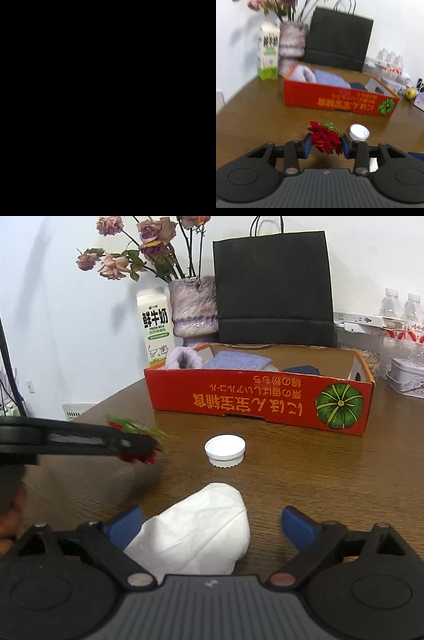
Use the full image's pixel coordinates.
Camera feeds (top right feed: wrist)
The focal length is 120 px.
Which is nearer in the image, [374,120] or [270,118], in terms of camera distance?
[270,118]

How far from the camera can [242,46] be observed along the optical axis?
493 mm

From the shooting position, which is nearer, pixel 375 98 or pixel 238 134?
pixel 238 134

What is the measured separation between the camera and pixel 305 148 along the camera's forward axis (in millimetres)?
102

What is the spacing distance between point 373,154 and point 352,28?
0.481 meters

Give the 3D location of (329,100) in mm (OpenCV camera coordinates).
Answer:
(23, -9, 293)

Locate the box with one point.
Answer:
[340,99]

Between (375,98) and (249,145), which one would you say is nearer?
(249,145)

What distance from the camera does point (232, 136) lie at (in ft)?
0.592

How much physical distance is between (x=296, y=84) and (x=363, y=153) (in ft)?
0.735

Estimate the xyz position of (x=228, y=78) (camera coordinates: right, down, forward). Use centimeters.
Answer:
(-56.8, -16.0, 56.8)

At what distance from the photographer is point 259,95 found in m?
0.330

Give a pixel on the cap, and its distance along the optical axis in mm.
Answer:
[359, 132], 226 mm

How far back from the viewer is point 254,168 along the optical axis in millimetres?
56

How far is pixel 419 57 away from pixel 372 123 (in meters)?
0.716

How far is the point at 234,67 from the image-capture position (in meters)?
0.542

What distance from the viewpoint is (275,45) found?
0.399m

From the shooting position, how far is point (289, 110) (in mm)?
286

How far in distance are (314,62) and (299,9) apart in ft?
0.977
